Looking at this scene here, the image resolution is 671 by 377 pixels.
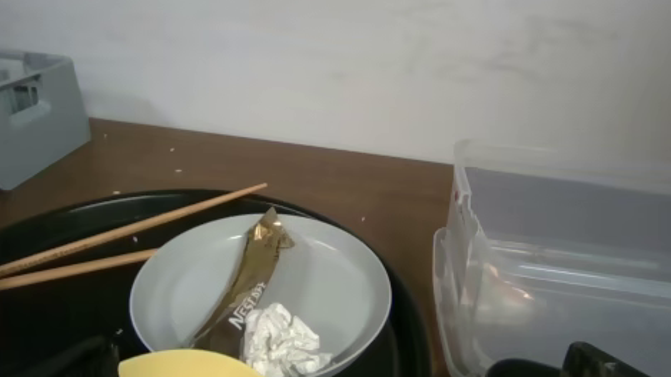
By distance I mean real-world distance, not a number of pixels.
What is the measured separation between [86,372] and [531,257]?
41.9 cm

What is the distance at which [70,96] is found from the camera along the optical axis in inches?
21.97

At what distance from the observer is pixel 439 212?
0.505 metres

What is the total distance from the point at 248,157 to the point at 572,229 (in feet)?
1.227

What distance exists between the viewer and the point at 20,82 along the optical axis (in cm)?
48.9

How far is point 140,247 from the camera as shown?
0.402m

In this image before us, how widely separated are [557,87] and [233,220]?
0.415 meters

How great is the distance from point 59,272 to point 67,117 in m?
0.269

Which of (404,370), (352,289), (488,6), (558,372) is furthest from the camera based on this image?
(488,6)

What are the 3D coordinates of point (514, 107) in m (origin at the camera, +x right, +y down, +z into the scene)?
(0.222, -0.100, 0.576)

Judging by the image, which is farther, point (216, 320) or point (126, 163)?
point (126, 163)

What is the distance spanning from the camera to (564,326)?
264 millimetres

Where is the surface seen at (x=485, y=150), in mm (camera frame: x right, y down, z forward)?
(133, -33, 412)

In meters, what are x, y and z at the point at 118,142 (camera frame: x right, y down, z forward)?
(-0.281, -0.060, 0.600)

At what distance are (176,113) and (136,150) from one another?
9.2 cm

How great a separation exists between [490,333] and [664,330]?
0.306 feet

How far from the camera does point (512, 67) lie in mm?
557

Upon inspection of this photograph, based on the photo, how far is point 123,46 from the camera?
619mm

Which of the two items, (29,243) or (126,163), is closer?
(29,243)

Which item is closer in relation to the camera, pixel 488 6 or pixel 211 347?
pixel 211 347

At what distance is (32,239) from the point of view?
391 millimetres

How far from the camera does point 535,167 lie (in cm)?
40.6

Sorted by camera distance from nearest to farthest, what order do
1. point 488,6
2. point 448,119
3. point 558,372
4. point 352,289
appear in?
point 558,372 → point 352,289 → point 488,6 → point 448,119
